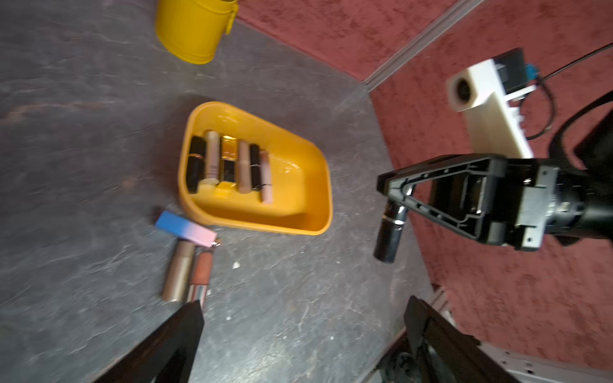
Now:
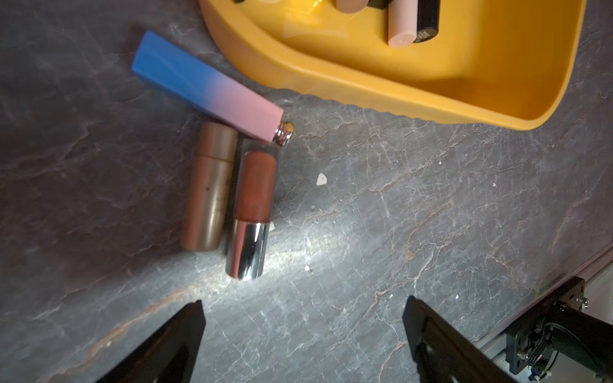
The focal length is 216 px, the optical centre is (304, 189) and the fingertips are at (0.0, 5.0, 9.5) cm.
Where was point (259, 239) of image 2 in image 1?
[202, 297]
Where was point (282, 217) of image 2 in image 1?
[215, 287]
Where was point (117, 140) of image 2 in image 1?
[137, 252]
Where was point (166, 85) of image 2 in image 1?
[167, 228]
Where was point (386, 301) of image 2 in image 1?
[281, 341]
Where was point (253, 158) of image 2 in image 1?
[202, 255]
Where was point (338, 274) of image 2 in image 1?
[248, 322]
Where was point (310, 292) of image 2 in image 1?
[231, 335]
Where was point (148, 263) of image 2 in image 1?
[139, 316]
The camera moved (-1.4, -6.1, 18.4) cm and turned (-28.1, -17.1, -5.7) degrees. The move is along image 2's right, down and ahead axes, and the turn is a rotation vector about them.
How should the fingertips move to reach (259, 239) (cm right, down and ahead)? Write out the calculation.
Same point in image 1: (202, 297)
Lens distortion: small, but non-square pixels can throw off triangulation
Estimated depth ≈ 12.6 cm
Right of the camera ≈ -2.6 cm
Down from the camera ≈ 2.7 cm
Offset = (right, down, depth) − fingertips = (-2.6, 2.7, 12.6) − (0.0, 5.0, 9.5) = (-2.6, -2.3, 3.1) cm
Would the fingertips close on that exact spot? no
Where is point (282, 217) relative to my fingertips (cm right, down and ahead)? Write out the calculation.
Same point in image 1: (215, 287)
Lens distortion: small, but non-square pixels can throw off triangulation
Estimated depth ≈ 15.2 cm
Right of the camera ≈ -1.5 cm
Down from the camera ≈ 1.8 cm
Offset = (right, down, depth) − fingertips = (-1.5, 1.8, 15.2) − (0.0, 5.0, 9.5) = (-1.5, -3.2, 5.7) cm
Would the fingertips close on that exact spot? no
